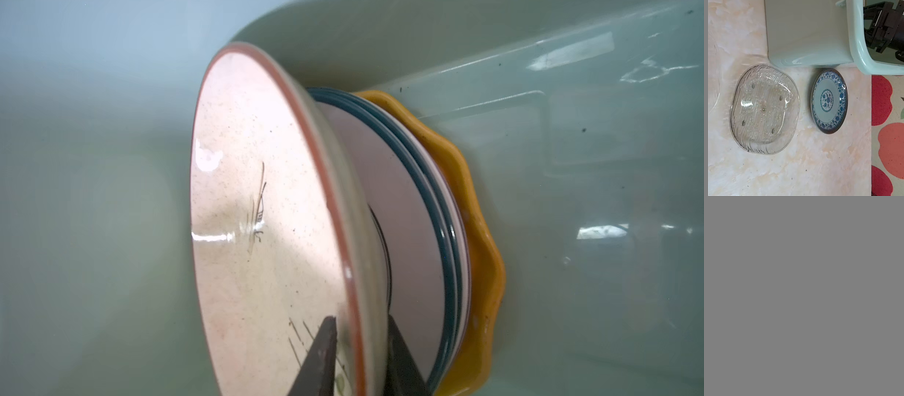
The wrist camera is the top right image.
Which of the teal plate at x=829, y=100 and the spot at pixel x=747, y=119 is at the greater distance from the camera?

The teal plate at x=829, y=100

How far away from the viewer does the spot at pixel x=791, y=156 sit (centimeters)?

38.7 cm

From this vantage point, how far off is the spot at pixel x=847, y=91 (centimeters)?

55.2 cm

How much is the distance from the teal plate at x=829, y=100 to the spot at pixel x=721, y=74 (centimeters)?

28.1 cm

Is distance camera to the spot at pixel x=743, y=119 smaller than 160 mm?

No

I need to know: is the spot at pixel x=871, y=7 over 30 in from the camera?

No

